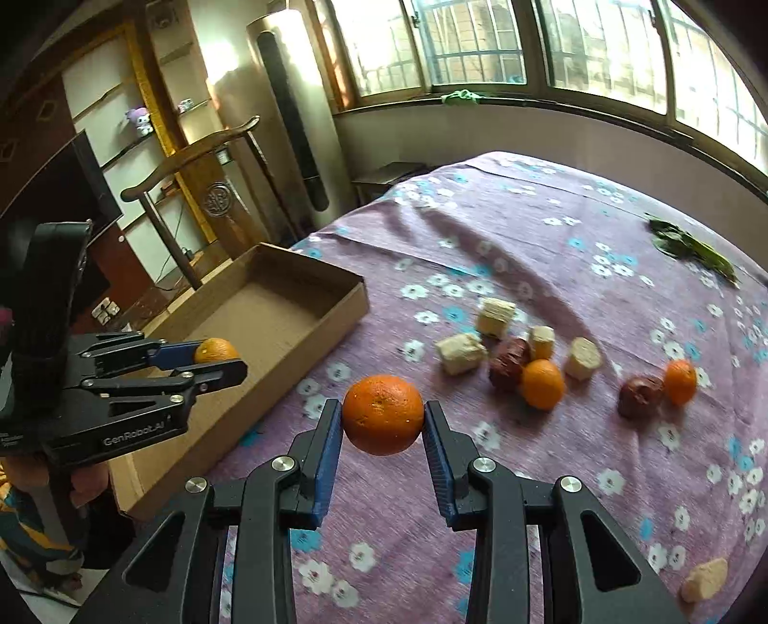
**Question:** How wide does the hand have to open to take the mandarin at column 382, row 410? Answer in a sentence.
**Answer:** The width across the mandarin at column 382, row 410 works out to 3.1 centimetres.

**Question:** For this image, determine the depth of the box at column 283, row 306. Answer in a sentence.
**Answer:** Looking through the camera, the box at column 283, row 306 is about 31.5 centimetres away.

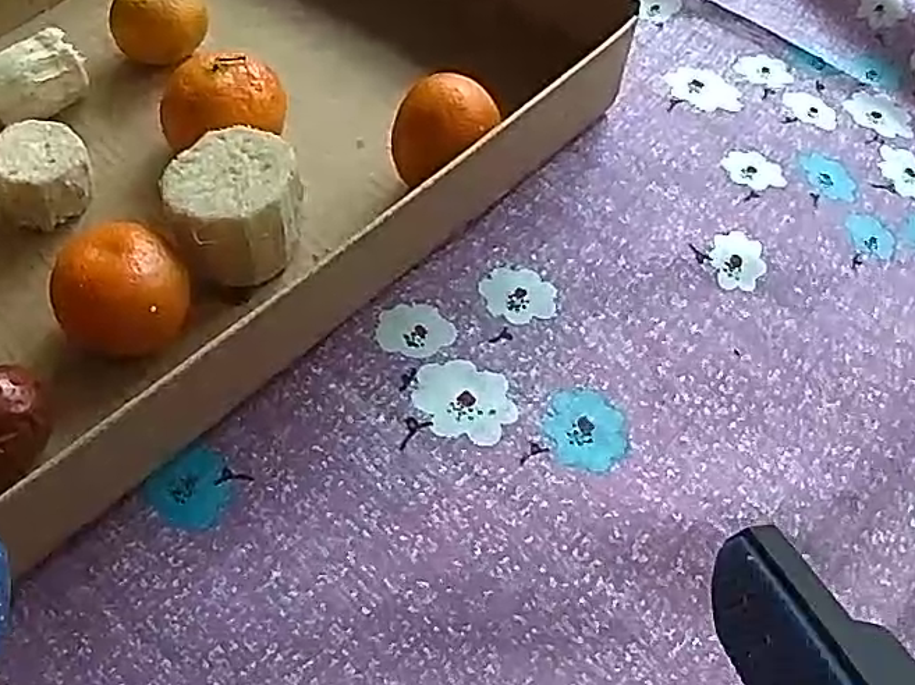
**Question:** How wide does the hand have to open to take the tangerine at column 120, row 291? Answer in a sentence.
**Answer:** The width across the tangerine at column 120, row 291 works out to 3.4 centimetres.

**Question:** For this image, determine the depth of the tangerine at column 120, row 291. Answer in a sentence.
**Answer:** Looking through the camera, the tangerine at column 120, row 291 is about 19.0 centimetres away.

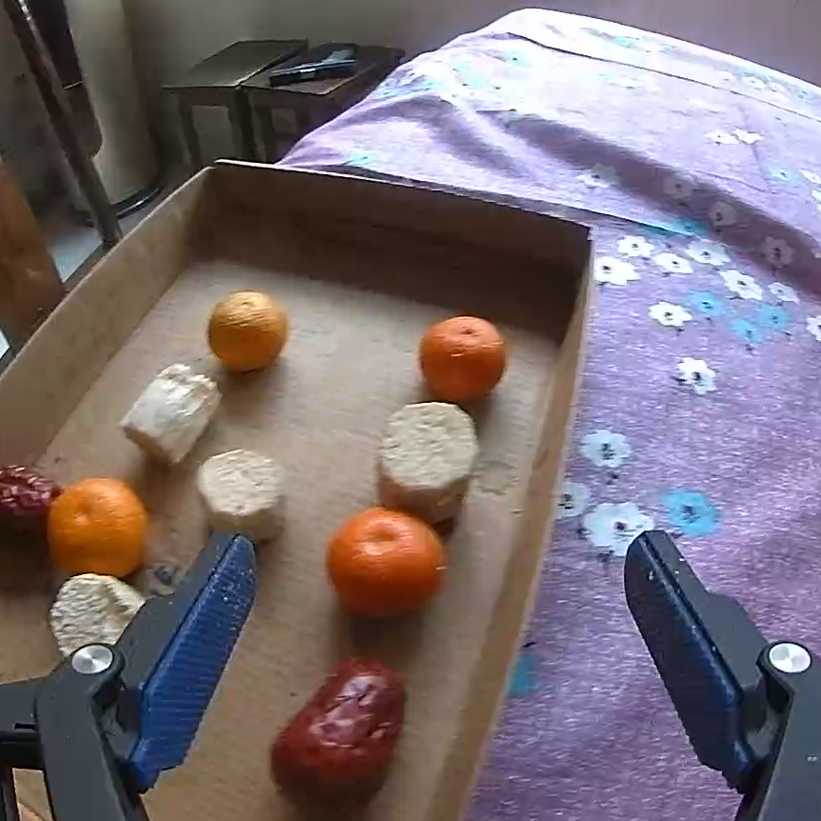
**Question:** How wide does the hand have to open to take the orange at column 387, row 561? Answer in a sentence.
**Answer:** The width across the orange at column 387, row 561 works out to 3.4 centimetres.

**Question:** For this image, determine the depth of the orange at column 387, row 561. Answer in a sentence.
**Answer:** Looking through the camera, the orange at column 387, row 561 is about 15.7 centimetres away.

